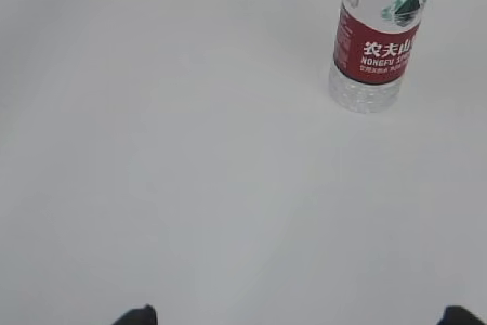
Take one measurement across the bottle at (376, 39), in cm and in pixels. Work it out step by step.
Real size ≈ 6.1 cm
Opposite edges: (335, 32), (412, 46)
Size in the image = sqrt((412 - 335)^2 + (46 - 32)^2) = 78 px
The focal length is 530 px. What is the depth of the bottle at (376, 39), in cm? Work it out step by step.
Distance = focal length * real size / size in the image = 530 * 6.1 / 78 = 41.4 cm
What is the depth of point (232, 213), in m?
0.39
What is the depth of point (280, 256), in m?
0.38
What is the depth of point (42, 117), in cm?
43.0
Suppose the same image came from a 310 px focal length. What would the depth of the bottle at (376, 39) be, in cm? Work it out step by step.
Distance = focal length * real size / size in the image = 310 * 6.1 / 78 = 24.2 cm
